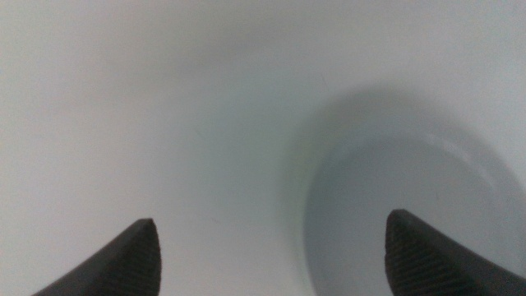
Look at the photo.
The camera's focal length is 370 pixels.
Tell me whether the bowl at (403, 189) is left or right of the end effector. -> Right.
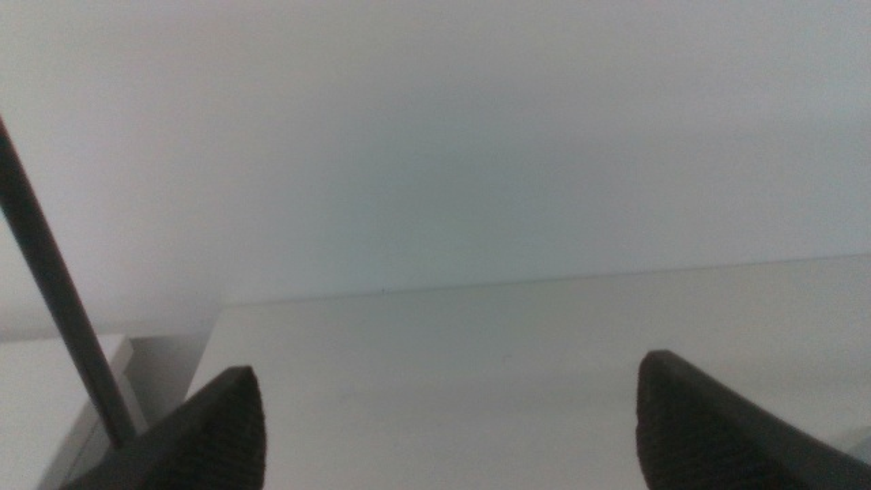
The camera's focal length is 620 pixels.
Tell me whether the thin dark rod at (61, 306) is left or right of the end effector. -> Left.
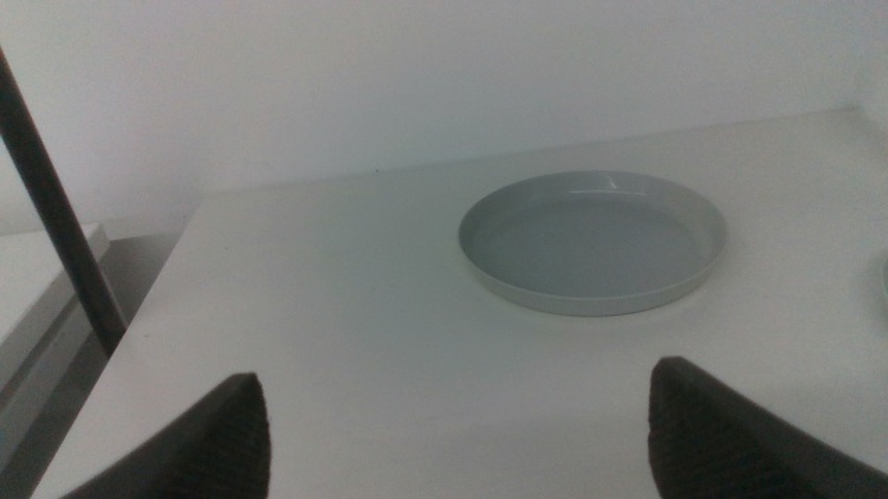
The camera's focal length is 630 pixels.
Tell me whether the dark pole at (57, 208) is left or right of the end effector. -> Left.
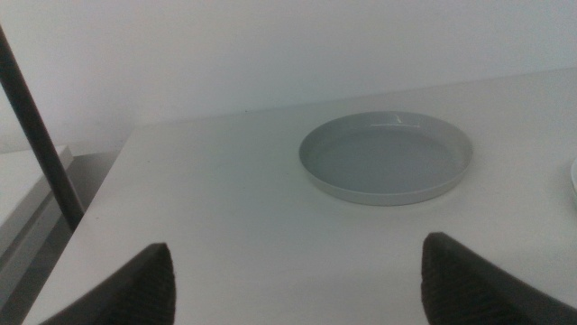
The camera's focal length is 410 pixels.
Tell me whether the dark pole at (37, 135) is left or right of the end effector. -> Left.
